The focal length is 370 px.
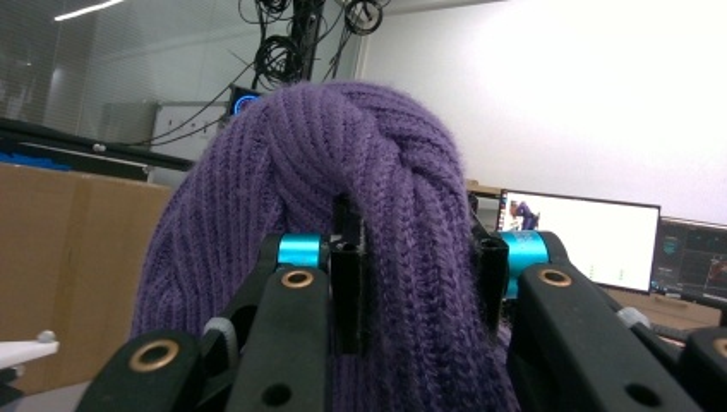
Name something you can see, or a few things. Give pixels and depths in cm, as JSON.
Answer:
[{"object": "hat", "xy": [412, 249], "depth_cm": 8.5}]

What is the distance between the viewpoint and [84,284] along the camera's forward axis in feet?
4.383

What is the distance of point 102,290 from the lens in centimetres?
139.0

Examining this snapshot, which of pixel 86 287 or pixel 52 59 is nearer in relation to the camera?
pixel 86 287

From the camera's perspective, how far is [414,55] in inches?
138.43

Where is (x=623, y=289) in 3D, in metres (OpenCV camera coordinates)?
(1.059, 0.336, 1.499)

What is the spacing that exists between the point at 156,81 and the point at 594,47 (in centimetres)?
307.5

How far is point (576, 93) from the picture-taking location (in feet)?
9.155

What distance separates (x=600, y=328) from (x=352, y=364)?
55mm

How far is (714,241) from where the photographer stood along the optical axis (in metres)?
1.441

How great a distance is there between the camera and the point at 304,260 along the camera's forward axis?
0.276 ft

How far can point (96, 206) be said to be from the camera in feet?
4.397

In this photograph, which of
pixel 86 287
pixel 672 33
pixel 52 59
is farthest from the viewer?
pixel 672 33

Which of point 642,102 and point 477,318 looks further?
point 642,102

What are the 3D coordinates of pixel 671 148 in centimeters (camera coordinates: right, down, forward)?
(208.0, -39.0, 248.6)

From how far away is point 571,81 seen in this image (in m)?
2.808

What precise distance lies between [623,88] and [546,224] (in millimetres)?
1734

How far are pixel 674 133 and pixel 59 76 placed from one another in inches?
149.09
